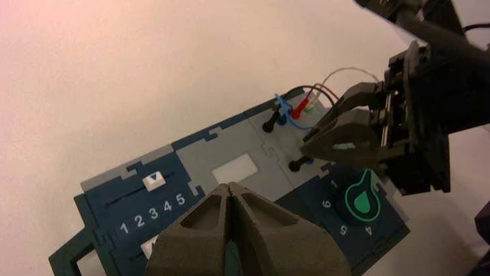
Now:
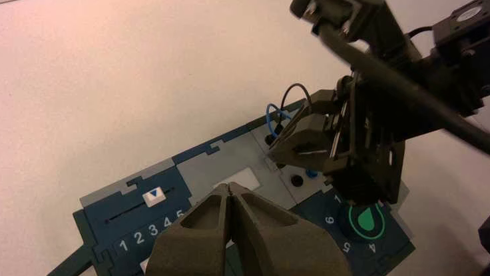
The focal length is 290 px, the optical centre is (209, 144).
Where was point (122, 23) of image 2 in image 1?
[123, 16]
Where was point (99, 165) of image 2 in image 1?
[100, 153]
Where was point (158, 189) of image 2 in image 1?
[157, 173]
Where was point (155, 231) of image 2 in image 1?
[155, 215]
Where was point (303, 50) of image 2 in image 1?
[302, 43]
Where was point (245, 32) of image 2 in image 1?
[244, 25]
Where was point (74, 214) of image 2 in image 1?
[76, 198]
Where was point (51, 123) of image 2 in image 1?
[53, 112]
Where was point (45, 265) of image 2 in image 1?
[47, 248]
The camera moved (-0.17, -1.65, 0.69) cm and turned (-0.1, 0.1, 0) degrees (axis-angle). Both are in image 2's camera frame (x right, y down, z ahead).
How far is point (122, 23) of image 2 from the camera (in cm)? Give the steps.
In image 1: (123, 16)
Lens distortion: small
With the camera's turn undone = (123, 16) rotated by (0.1, -0.1, 0) degrees = (122, 15)
Parallax in y = 15 - 23 = -8 px, too small to triangulate
Depth by eye: about 49.0 cm
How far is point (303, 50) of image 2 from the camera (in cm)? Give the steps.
In image 1: (302, 43)
Lens distortion: small
With the camera's turn undone = (302, 43) rotated by (0.1, -0.1, 0) degrees = (301, 42)
Parallax in y = 42 - 50 = -8 px, too small to triangulate
Depth by eye: about 54.7 cm
